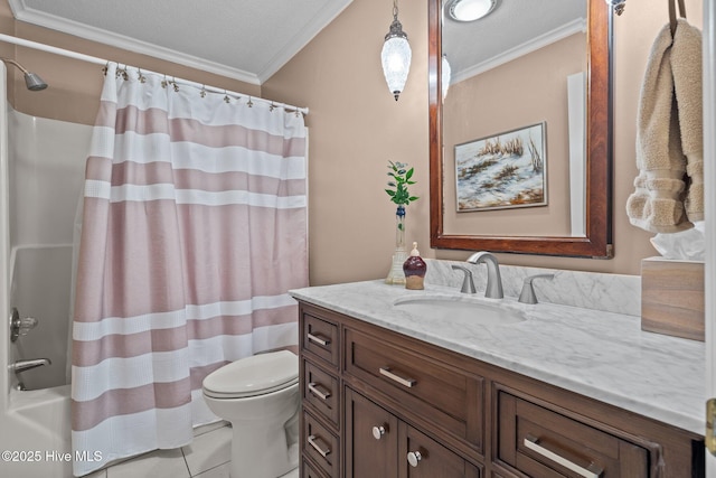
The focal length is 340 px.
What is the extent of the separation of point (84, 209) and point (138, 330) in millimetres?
635

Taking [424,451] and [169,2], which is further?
[169,2]

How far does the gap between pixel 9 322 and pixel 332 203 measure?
1.61 m

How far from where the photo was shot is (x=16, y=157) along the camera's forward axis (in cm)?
187

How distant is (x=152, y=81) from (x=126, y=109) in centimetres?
21

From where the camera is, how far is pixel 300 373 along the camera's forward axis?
1.34 metres

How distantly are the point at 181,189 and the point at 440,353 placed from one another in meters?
1.76

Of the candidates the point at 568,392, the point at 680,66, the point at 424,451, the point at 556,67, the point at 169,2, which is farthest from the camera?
the point at 169,2

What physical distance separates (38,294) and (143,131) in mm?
1168

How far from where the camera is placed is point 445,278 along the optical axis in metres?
1.43

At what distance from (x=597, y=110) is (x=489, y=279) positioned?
23.6 inches

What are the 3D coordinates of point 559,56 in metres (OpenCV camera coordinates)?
(0.65, -0.58, 1.10)

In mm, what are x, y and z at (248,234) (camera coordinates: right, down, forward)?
(-675, -28, 2121)

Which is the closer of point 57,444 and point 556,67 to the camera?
point 556,67

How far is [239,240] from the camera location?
208 cm

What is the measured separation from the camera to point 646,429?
484 millimetres

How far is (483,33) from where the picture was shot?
131 cm

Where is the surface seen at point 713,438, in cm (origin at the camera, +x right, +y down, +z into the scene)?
(36, 20, 35)

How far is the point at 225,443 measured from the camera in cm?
190

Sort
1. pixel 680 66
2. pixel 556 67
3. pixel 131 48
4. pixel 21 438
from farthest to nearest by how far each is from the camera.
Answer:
pixel 131 48
pixel 21 438
pixel 556 67
pixel 680 66

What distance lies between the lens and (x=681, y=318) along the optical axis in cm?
72

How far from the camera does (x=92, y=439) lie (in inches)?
63.2

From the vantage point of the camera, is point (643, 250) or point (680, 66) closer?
point (680, 66)
